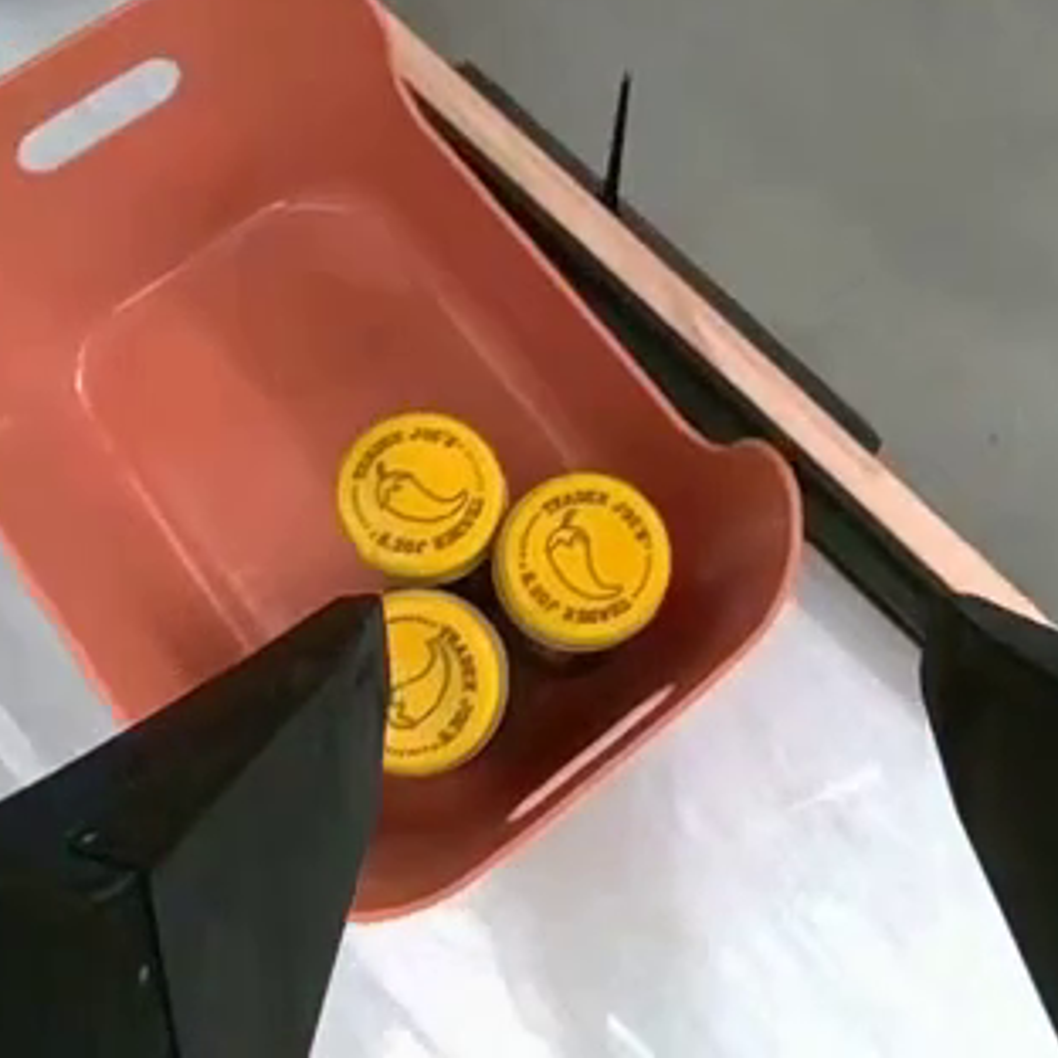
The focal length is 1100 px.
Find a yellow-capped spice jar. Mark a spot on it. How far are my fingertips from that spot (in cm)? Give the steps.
Where the fingertips would meet: pixel (666, 638), depth ≈ 10.9 cm
Yellow-capped spice jar: pixel (445, 645), depth ≈ 30.1 cm
Ahead = object depth − fingertip depth = 30.1 − 10.9 = 19.2 cm
Right of the fingertips ≈ -4.2 cm
Down from the fingertips ≈ 3.5 cm
Distance = √(ahead² + right² + down²) = √(19.2² + (-4.2)² + 3.5²) = 20.0 cm
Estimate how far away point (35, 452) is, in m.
0.394
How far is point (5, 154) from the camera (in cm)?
35.7
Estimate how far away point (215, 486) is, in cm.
42.7
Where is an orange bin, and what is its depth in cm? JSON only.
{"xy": [157, 306], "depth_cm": 44.3}
